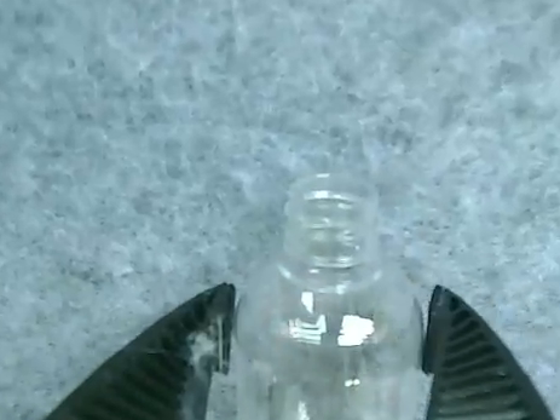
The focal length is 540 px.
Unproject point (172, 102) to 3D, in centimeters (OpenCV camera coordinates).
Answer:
(-2.4, -2.4, 12.2)

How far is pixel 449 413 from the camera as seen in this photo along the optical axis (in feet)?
0.281

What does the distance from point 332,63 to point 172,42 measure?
0.034m

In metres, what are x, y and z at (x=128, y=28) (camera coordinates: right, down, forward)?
(-0.032, -0.038, 0.115)

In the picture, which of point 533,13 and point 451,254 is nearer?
point 533,13

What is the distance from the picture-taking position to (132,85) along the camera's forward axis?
0.120m

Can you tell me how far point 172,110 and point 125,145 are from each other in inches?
0.56

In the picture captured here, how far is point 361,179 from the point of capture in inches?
5.01

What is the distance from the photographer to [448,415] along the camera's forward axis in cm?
8.5

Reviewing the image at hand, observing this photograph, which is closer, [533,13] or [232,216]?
[533,13]

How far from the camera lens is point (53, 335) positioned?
0.149 m

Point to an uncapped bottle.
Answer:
[328,358]

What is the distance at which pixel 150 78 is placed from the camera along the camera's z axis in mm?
120

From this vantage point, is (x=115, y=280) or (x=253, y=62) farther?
(x=115, y=280)

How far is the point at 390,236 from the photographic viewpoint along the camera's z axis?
0.131 meters

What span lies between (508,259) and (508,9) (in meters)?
0.059

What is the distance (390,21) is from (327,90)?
19mm

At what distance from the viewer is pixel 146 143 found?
0.126 metres

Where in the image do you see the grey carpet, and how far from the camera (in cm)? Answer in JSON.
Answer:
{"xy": [69, 55], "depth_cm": 11.8}
